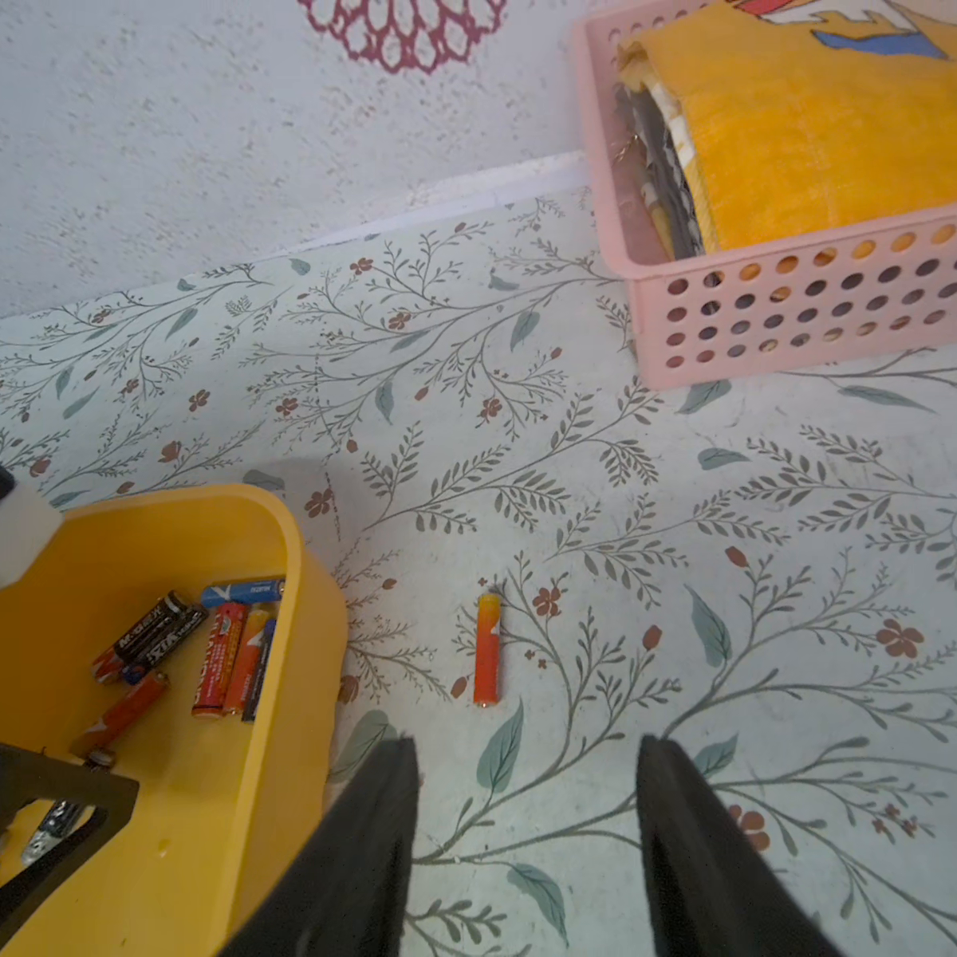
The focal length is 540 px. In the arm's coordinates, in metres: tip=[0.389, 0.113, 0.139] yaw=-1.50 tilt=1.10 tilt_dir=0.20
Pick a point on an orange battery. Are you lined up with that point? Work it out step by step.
Orange battery: pixel (486, 683)
Where the gripper would land if lowered straight down: (608, 829)
Error right in the picture ≈ -0.046 m
Error up in the picture ≈ 0.047 m
Picture right, in the arm's axes = (cos(yaw), sin(yaw)) = (cos(-1.50), sin(-1.50)) = (0.071, -0.997)
Picture up, in the arm's axes = (-sin(yaw), cos(yaw)) = (0.997, 0.071)
Move = error right * picture right + error up * picture up = -0.046 * (0.071, -0.997) + 0.047 * (0.997, 0.071) = (0.044, 0.049) m
New position = tip + move = (0.389, 0.113) + (0.044, 0.049) = (0.433, 0.162) m
Length of the move = sqrt(0.044^2 + 0.049^2) = 0.066 m
Lined up (within 0.02 m)? 0.066 >= 0.02, so no
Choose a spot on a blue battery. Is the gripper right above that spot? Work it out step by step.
Blue battery: pixel (246, 592)
Where the gripper would land if lowered straight down: (608, 829)
Error right in the picture ≈ -0.171 m
Error up in the picture ≈ 0.092 m
Picture right, in the arm's axes = (cos(yaw), sin(yaw)) = (cos(-1.50), sin(-1.50)) = (0.071, -0.997)
Picture up, in the arm's axes = (-sin(yaw), cos(yaw)) = (0.997, 0.071)
Move = error right * picture right + error up * picture up = -0.171 * (0.071, -0.997) + 0.092 * (0.997, 0.071) = (0.080, 0.177) m
New position = tip + move = (0.389, 0.113) + (0.080, 0.177) = (0.469, 0.290) m
Length of the move = sqrt(0.080^2 + 0.177^2) = 0.194 m
Lined up (within 0.02 m)? 0.194 >= 0.02, so no
